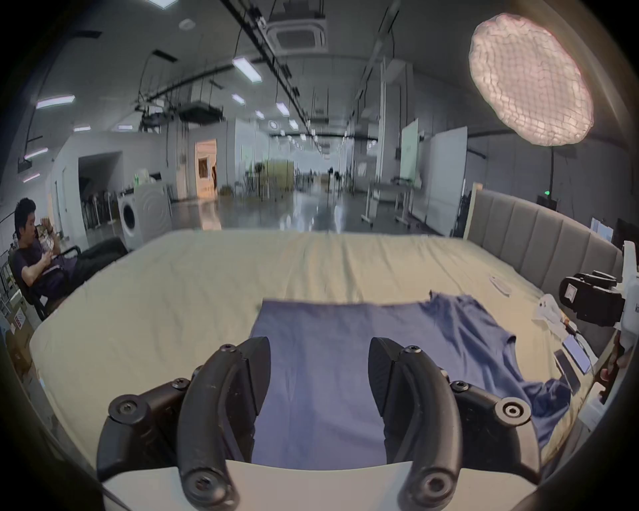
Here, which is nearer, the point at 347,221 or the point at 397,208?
the point at 347,221

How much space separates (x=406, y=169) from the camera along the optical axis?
362.4cm

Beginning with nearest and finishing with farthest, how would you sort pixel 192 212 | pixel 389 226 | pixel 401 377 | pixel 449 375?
pixel 401 377
pixel 449 375
pixel 389 226
pixel 192 212

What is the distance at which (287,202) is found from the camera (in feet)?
16.19

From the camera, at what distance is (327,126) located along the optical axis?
20.970ft

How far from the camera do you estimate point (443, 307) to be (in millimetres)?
413

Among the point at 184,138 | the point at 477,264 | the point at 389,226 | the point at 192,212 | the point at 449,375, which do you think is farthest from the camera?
the point at 184,138

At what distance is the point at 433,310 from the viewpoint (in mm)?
415

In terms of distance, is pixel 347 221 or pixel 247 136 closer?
pixel 347 221

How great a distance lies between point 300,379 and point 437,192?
3559mm

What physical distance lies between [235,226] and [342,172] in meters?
5.06

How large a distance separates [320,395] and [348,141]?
7.64 meters

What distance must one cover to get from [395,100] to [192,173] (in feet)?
24.83

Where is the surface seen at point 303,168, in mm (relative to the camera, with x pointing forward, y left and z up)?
(6742, 641, 3348)

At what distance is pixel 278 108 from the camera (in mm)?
5760

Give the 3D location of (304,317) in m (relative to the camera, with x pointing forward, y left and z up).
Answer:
(0.406, 0.034, -0.137)

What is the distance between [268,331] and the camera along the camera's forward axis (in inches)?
14.30

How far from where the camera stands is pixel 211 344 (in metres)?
0.31

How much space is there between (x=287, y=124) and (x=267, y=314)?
26.057ft

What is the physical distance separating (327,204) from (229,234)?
4.13 meters

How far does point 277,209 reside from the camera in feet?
13.71

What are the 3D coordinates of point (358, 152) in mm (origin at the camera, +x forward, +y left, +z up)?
(6366, -1458, 3911)
